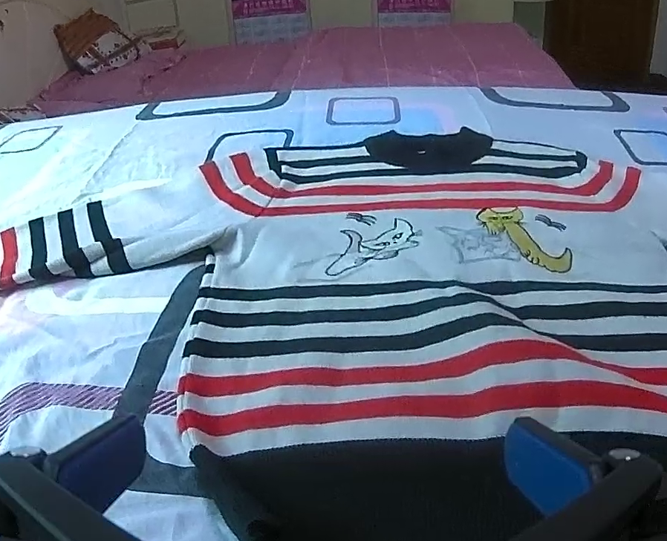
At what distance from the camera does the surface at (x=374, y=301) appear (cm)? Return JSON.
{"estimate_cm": 45.9}

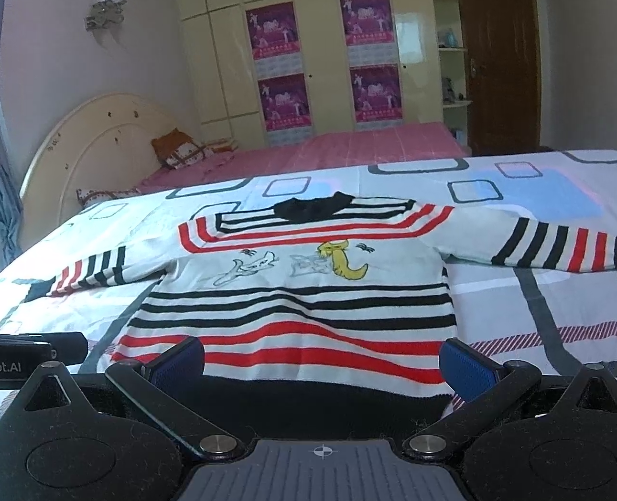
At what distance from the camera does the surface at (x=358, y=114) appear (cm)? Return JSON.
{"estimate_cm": 280.6}

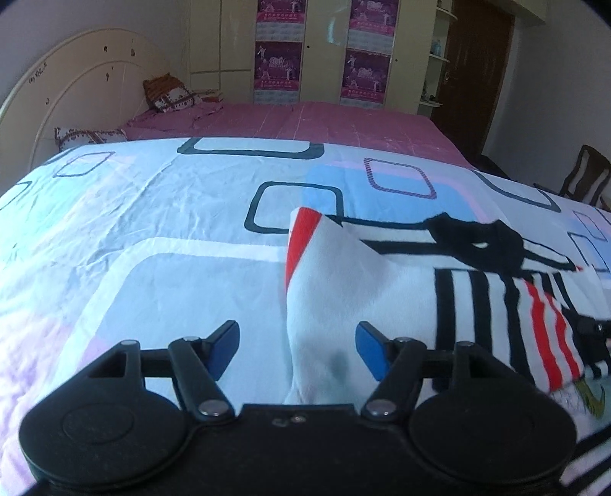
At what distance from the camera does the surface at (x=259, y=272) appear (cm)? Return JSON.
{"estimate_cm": 25.2}

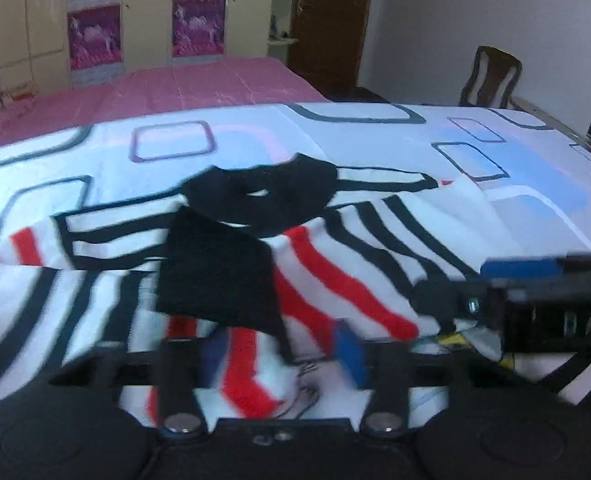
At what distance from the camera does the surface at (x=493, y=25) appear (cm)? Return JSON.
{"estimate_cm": 182.1}

